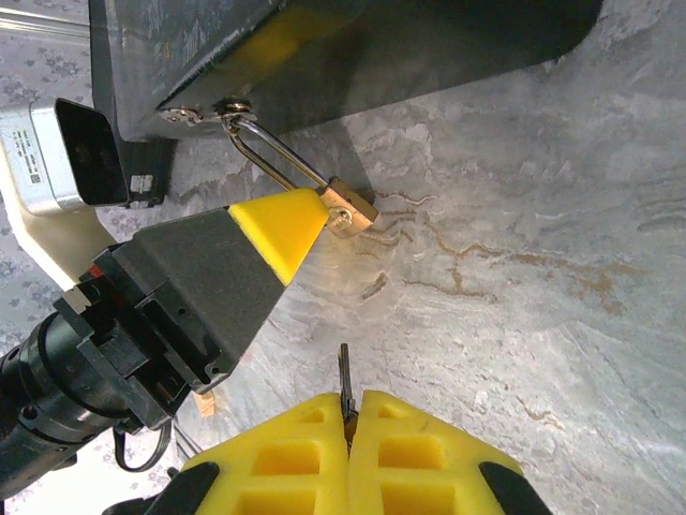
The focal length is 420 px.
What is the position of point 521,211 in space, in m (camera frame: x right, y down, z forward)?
(0.055, -0.014, 0.131)

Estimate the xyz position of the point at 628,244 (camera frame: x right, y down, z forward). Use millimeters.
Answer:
(73, -4, 106)

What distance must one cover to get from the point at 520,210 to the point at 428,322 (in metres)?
0.062

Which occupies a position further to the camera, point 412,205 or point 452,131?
point 412,205

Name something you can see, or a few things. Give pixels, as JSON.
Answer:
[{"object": "key", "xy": [345, 378]}]

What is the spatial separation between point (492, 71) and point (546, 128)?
0.024 meters

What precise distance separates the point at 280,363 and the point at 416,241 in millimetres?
178

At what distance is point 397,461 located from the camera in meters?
0.073

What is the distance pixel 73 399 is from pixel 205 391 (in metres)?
0.061

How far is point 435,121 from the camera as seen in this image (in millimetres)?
156

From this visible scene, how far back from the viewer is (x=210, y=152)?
15.30 inches

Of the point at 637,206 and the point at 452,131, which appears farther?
the point at 452,131

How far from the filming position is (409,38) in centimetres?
10.1

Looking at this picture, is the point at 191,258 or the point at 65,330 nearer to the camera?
the point at 191,258

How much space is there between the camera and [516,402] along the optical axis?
0.141 m

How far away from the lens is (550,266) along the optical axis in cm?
12.5

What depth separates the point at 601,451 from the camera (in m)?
0.119

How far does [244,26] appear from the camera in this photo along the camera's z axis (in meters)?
0.093
